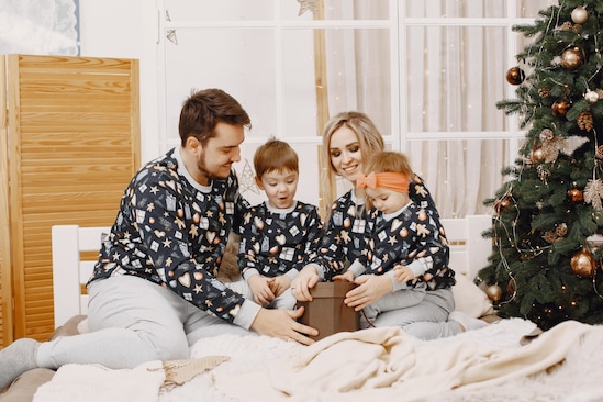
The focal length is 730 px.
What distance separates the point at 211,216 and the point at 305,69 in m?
1.16

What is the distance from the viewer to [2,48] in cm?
474

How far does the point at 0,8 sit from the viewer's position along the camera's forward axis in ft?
15.5

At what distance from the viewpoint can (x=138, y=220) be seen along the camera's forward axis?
2.23 metres

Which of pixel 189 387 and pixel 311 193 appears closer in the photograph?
pixel 189 387

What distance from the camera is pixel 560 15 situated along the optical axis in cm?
274

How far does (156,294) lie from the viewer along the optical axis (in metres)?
2.20

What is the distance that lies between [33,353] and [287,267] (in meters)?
0.97

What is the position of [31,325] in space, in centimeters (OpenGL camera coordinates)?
(-141, -65, -383)

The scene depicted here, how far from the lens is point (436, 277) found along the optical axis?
7.93 feet

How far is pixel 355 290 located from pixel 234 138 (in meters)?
0.63

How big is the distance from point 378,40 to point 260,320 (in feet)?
5.51

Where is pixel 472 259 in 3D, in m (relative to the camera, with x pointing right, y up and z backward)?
(0.67, -0.23, -2.88)

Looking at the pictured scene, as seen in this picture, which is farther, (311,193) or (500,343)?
(311,193)

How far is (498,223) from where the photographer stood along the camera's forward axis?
2.81 meters

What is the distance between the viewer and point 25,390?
1646mm

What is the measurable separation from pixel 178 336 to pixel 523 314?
4.39 feet

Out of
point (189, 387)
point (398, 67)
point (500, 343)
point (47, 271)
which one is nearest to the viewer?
point (189, 387)

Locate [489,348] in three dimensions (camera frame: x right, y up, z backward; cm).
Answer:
(41, -32, -159)

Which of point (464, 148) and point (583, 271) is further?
point (464, 148)

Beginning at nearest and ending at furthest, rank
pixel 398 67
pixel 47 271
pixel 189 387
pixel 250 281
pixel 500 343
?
pixel 189 387 → pixel 500 343 → pixel 250 281 → pixel 398 67 → pixel 47 271

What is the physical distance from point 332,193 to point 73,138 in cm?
157

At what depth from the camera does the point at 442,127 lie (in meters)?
3.41
